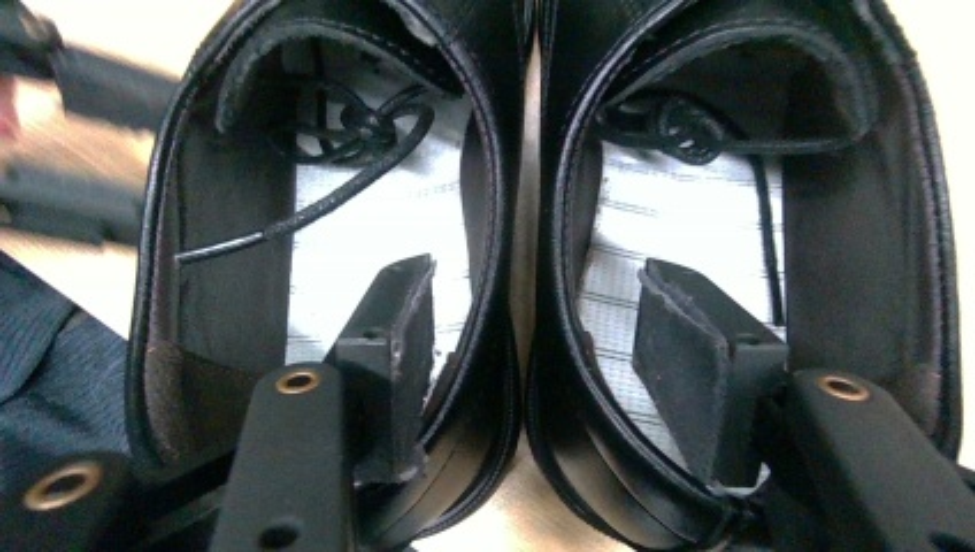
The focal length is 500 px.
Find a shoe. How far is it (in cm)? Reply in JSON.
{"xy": [739, 159], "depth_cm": 17.8}
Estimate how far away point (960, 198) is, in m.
0.179
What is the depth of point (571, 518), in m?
0.164
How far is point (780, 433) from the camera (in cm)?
6.7
